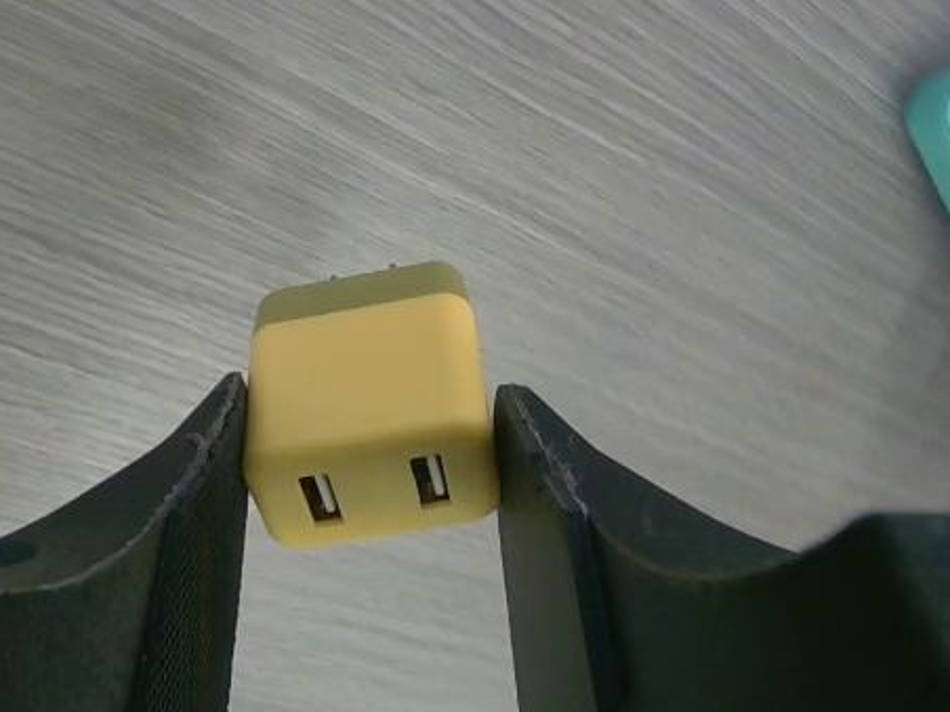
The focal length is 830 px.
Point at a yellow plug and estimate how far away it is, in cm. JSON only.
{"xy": [368, 425], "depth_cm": 12.8}
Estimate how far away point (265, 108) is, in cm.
23.1
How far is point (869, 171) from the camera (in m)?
0.31
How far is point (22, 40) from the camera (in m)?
0.21
